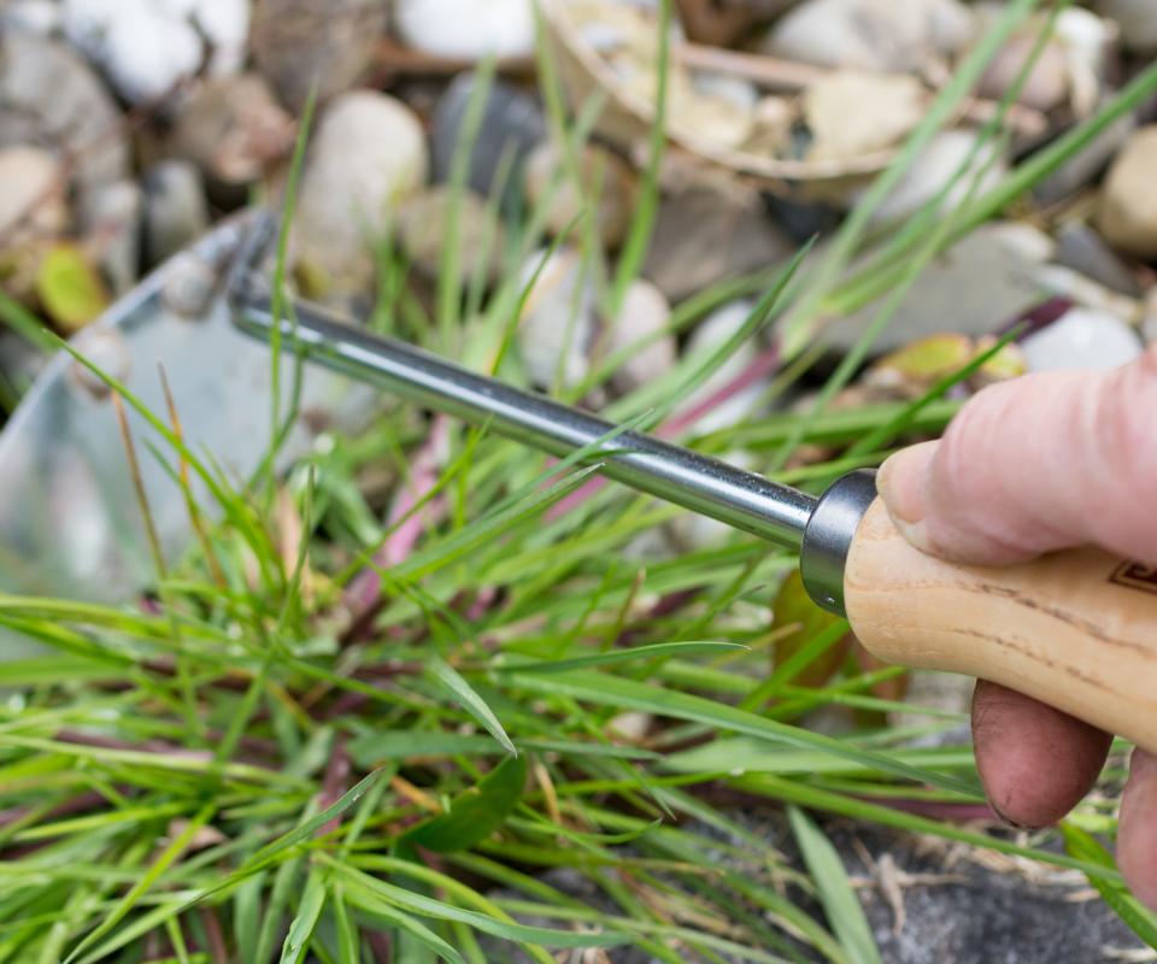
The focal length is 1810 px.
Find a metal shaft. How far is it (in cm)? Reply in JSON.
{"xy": [540, 421], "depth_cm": 25.2}
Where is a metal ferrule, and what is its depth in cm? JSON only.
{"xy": [834, 538], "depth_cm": 21.6}
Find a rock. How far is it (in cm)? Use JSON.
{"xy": [961, 289], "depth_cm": 38.6}
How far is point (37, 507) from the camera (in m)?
0.33
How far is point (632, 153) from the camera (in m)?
0.41
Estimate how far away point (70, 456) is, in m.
0.33
